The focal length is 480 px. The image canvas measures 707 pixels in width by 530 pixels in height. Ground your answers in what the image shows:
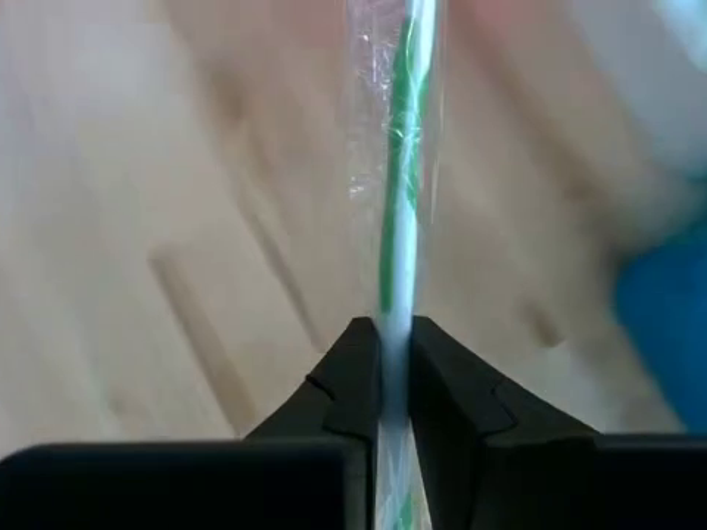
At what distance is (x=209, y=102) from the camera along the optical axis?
20.1 cm

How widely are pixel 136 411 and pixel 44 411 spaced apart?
35mm

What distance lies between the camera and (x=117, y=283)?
19.0 centimetres

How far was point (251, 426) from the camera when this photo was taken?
18.4 centimetres

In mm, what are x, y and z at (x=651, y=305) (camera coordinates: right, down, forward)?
(103, 14, 164)

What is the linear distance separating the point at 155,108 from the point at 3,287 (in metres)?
0.093

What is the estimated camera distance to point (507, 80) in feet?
0.679

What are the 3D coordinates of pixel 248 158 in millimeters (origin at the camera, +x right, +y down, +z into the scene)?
(-43, -44, 199)

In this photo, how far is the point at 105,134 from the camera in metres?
0.198

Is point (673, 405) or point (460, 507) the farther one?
point (673, 405)

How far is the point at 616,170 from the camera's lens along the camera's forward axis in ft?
0.665

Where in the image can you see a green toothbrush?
(401, 193)

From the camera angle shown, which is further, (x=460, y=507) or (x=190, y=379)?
(x=190, y=379)

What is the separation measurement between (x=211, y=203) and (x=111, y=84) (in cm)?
6.8

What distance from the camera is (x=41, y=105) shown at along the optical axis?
0.199 meters

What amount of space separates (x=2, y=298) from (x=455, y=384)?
0.192 metres

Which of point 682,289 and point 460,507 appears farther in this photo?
point 682,289

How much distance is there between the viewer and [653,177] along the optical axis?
20.3cm
